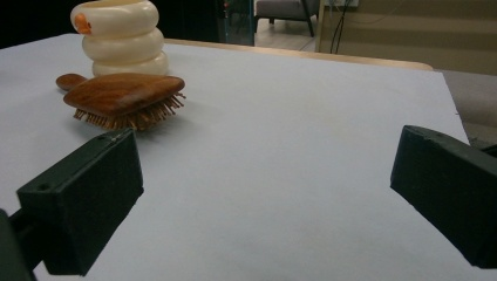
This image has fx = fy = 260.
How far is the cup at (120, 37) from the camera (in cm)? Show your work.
Actual span ≈ 9.7 cm
Endpoints: (82, 39), (162, 36)
Span in the image = √((162 - 82)² + (39 - 36)²) = 80 px
Depth = focal length · actual span / span in the image = 260 · 9.7 / 80 = 31.5 cm
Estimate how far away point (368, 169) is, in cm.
19.6
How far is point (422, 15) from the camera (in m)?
1.194
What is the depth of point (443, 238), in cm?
14.6
